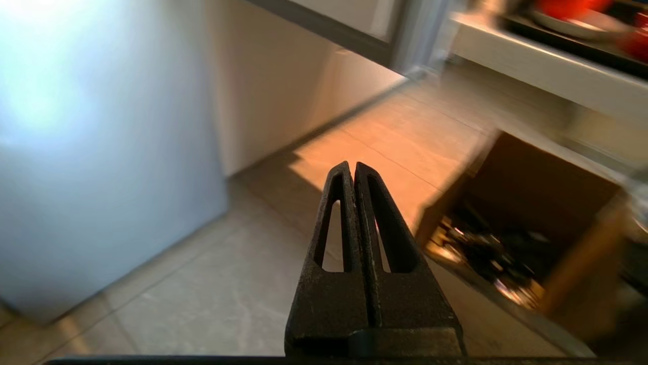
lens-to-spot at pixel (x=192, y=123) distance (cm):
85
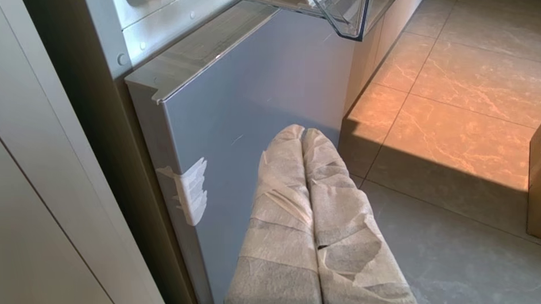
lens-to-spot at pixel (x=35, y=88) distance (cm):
32
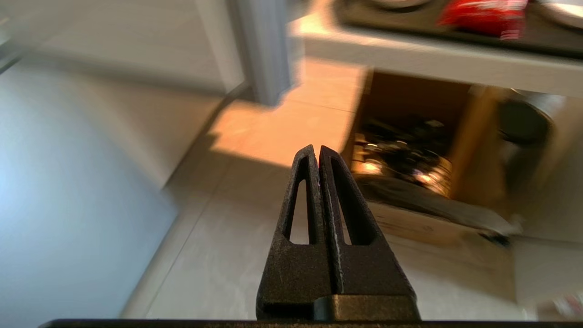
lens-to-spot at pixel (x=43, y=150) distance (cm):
64
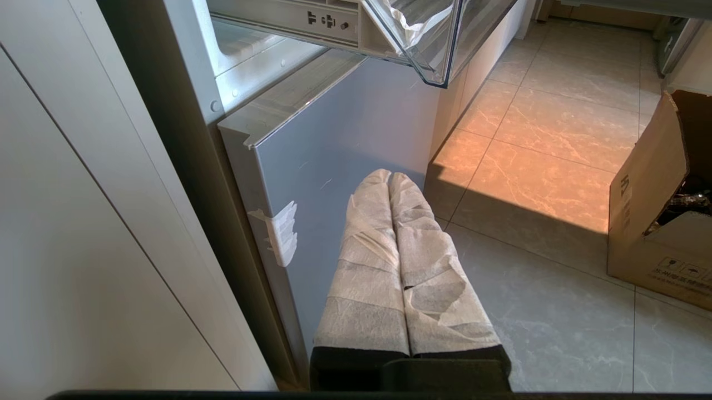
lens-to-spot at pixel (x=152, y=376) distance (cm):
45
